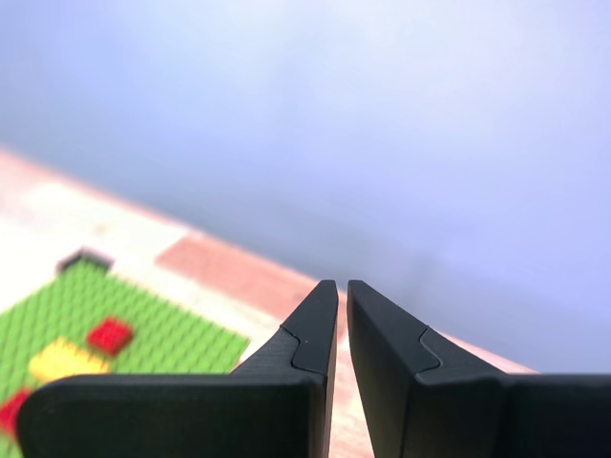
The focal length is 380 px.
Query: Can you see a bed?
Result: No
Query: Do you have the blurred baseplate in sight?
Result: Yes
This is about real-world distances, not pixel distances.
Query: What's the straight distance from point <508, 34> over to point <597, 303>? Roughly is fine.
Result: 69 centimeters
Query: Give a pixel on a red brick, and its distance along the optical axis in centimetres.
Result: <110, 335>, 40 centimeters
